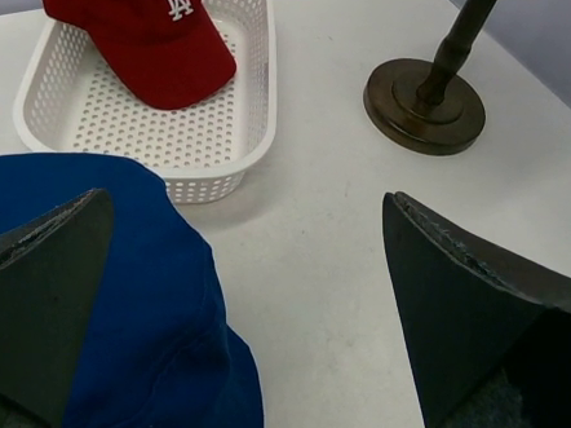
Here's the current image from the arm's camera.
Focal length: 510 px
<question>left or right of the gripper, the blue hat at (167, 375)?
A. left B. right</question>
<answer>A</answer>
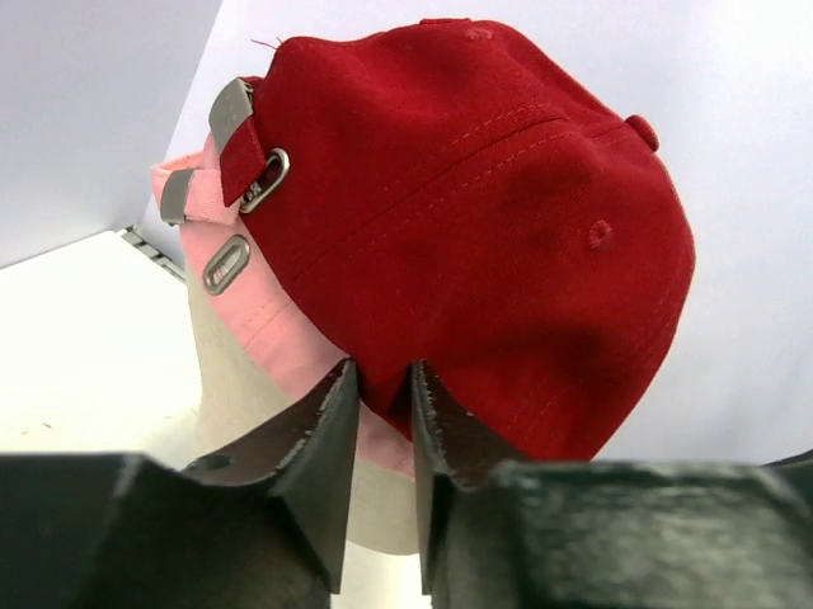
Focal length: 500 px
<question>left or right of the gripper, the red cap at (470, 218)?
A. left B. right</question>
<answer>B</answer>
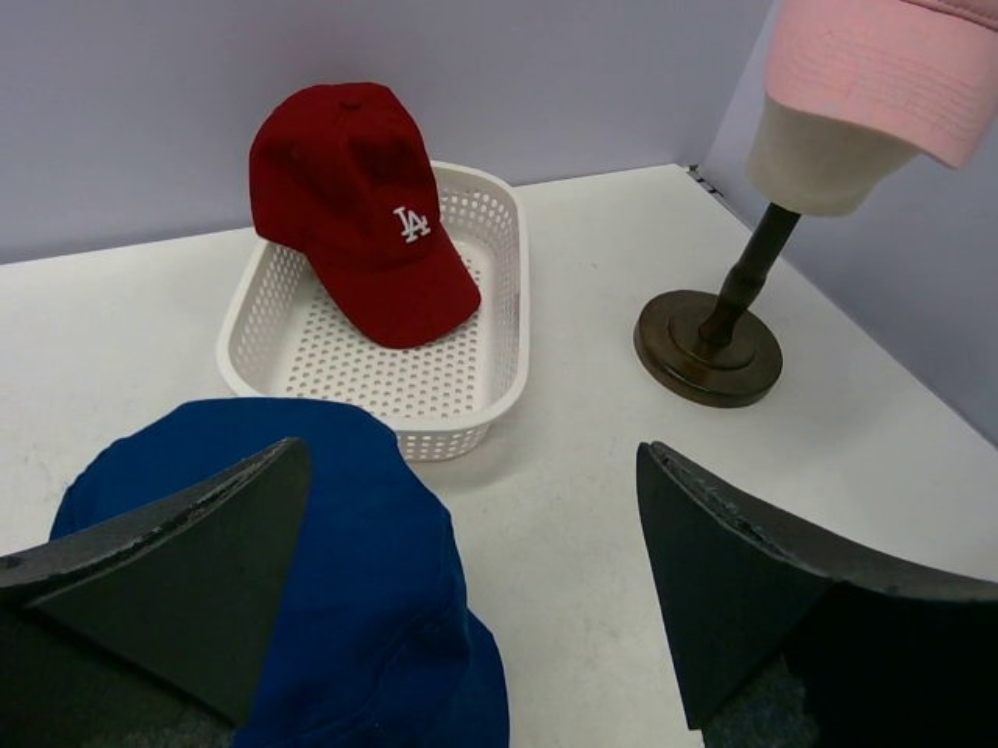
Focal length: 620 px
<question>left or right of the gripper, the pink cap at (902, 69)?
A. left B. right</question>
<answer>B</answer>
